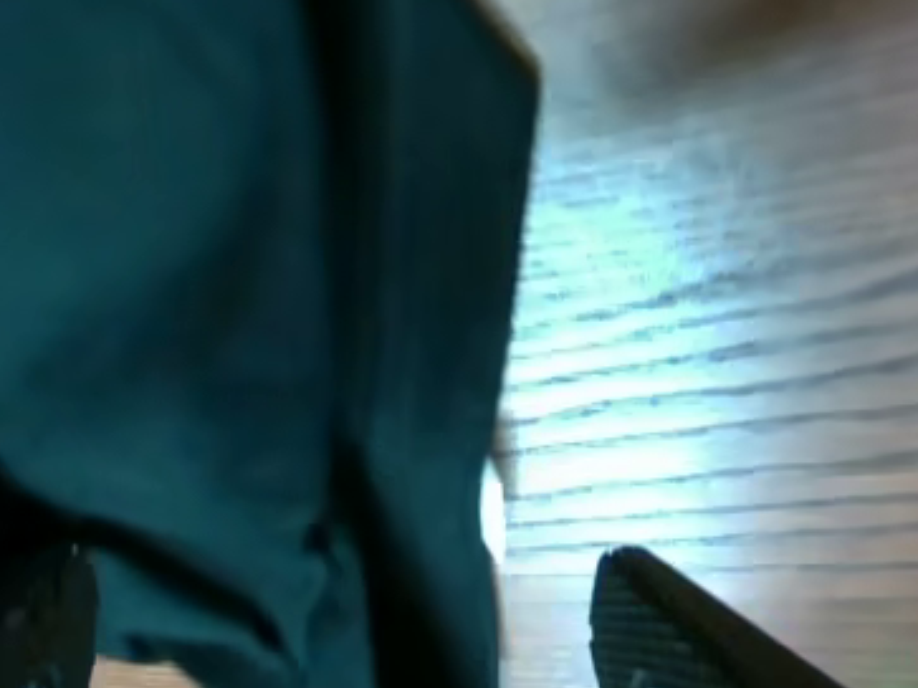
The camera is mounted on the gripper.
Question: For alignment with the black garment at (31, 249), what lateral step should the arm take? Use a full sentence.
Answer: The arm's lateral step to align the jaws with the black garment at (31, 249) is 5.6cm left.

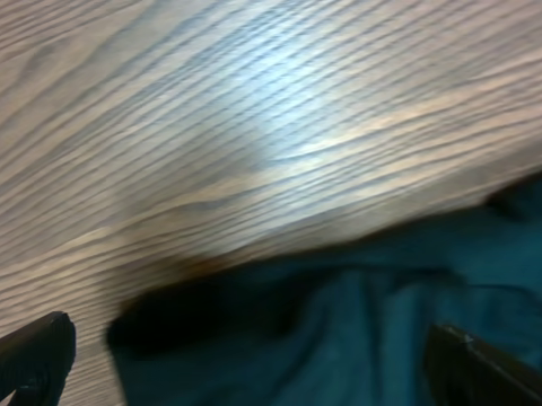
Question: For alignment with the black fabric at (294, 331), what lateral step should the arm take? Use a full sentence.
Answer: The arm's lateral step to align the jaws with the black fabric at (294, 331) is 2.5cm right.

